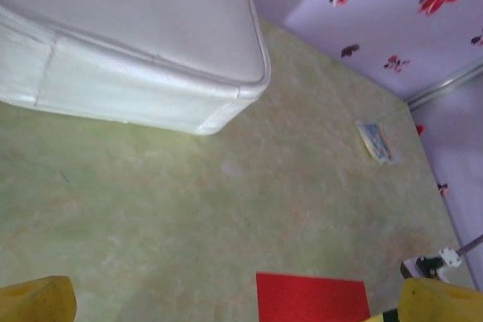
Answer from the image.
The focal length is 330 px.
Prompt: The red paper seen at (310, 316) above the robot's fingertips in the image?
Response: No.

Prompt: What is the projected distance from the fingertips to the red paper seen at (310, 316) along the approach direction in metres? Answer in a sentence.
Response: Ignoring sideways offset, the red paper seen at (310, 316) is ahead of the fingertips along the approach axis by 0.175 meters.

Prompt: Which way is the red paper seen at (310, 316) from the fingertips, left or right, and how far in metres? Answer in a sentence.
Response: The off-center distance of the red paper seen at (310, 316) from the gripper centerline is 0.085 meters to the right.

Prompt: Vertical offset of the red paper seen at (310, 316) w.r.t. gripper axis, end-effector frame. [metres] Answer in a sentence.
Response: In the wrist camera image, the vertical offset of the red paper seen at (310, 316) from the gripper's pointing line is 0.252 meters down.

